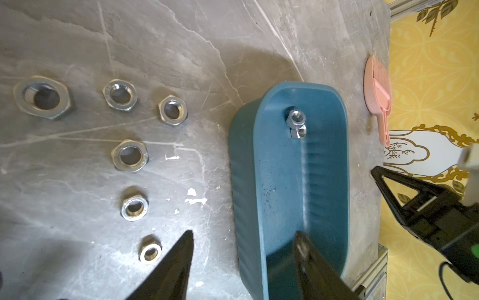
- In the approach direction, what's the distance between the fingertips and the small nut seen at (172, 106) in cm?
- approx. 9.5 centimeters
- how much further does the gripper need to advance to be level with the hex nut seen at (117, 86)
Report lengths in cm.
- approx. 7.3 centimeters
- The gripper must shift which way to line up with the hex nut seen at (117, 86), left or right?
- left
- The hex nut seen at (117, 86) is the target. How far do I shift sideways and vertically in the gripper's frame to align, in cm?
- left: 9.6 centimeters, up: 6.7 centimeters
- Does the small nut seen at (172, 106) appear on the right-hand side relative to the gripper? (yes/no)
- no
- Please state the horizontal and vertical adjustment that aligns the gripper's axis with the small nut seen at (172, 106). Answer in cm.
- left: 6.5 centimeters, up: 4.7 centimeters
